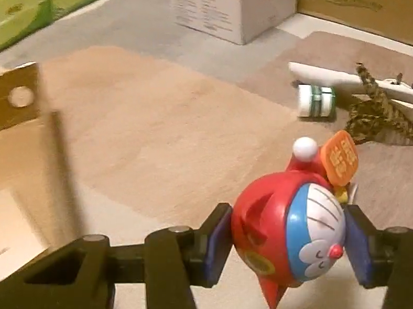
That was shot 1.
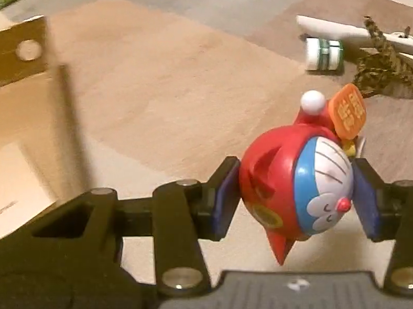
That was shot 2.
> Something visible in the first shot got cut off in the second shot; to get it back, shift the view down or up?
Up
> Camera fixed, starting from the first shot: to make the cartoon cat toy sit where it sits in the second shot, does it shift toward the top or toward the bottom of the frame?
Toward the top
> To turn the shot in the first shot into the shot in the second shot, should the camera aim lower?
Yes
